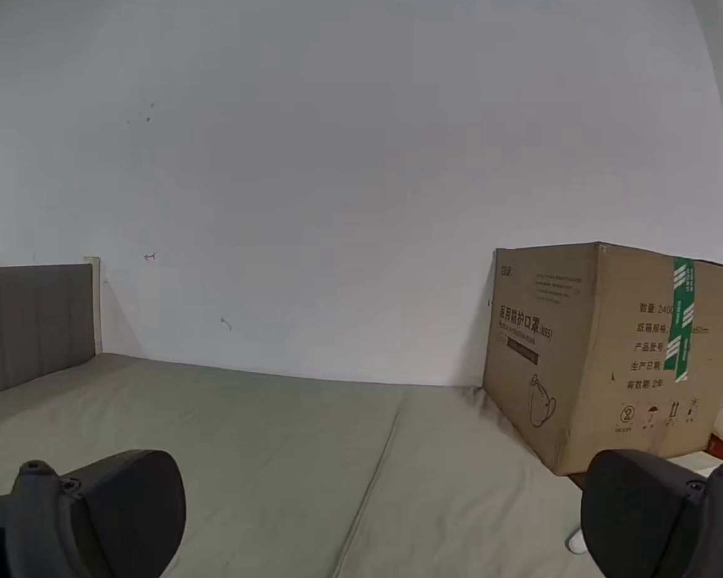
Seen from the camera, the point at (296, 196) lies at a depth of 118 centimeters.
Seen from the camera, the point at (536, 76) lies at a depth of 112 centimeters.
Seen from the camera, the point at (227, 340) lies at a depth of 123 centimeters.
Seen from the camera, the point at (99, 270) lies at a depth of 121 centimeters.
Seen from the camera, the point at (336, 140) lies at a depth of 117 centimeters.
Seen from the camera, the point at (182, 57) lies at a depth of 114 centimeters.
